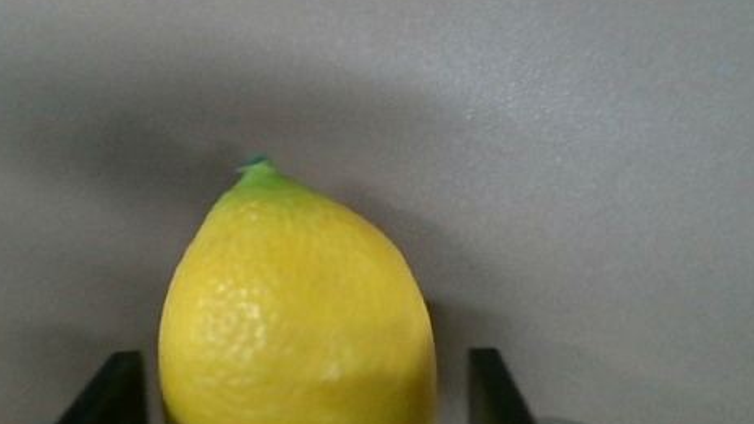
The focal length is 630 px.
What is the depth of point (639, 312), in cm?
16.6
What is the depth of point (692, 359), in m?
0.166
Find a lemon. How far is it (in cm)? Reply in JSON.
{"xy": [297, 354], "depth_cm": 11.9}
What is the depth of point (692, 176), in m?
0.165
